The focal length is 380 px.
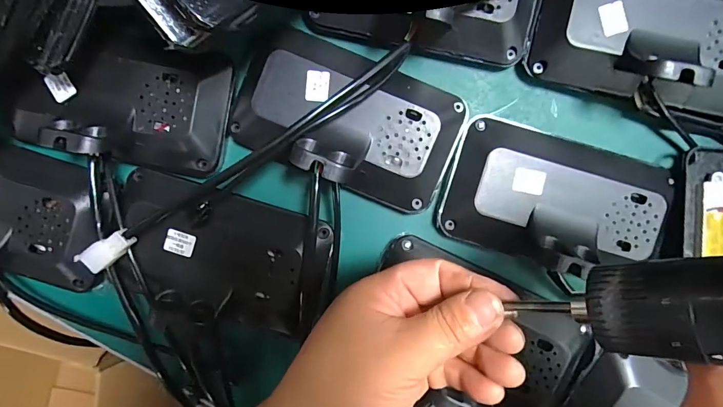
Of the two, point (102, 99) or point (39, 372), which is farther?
point (39, 372)

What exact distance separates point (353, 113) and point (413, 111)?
1.61 inches

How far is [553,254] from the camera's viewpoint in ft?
0.79

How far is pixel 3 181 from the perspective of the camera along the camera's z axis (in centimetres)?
26.4

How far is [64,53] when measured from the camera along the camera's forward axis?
0.23 meters

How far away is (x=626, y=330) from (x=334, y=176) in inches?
6.45

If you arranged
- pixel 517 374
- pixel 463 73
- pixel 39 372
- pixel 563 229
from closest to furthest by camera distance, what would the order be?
pixel 517 374 < pixel 563 229 < pixel 463 73 < pixel 39 372

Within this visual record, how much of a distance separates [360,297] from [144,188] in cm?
18.6

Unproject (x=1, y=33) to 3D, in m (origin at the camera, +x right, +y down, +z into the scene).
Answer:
(-0.209, -0.099, 0.222)

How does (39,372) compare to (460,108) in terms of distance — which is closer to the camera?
(460,108)

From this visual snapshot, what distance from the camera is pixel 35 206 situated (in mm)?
265

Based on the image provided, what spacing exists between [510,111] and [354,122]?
0.12 meters

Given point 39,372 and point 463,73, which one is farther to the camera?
point 39,372

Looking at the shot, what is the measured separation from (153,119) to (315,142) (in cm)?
11.6

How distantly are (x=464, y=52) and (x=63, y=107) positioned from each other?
28.0 centimetres

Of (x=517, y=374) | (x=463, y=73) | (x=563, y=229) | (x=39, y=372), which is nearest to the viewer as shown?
(x=517, y=374)

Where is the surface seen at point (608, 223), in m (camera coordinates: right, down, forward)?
(0.169, 0.014, 0.261)

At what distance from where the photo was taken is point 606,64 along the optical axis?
261 millimetres

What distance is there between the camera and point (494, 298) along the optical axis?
173 mm

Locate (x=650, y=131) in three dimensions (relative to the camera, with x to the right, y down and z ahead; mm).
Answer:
(216, -53, 285)

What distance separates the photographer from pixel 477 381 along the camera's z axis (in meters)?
0.19

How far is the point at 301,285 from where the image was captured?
10.32 inches

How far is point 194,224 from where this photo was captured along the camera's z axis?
0.26 metres
